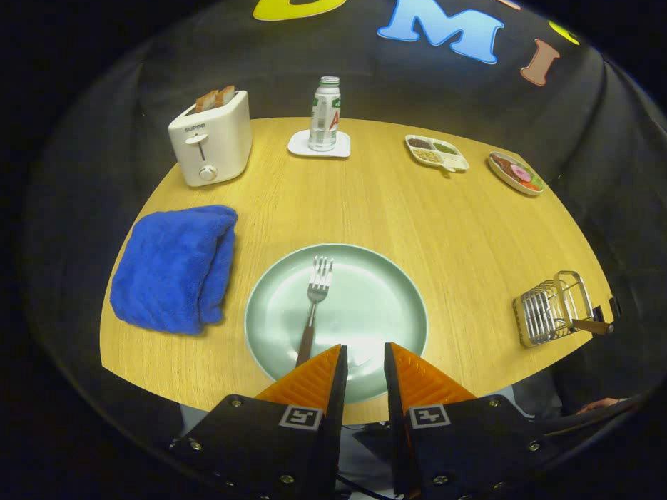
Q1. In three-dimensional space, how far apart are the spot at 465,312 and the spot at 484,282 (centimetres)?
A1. 6.7cm

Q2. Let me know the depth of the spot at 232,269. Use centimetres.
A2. 27.8cm

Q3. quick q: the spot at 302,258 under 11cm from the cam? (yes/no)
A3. No

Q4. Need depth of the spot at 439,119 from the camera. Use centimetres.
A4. 54.3cm

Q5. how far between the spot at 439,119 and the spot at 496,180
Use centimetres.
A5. 29.6cm

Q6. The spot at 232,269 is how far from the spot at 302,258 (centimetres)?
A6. 9.8cm

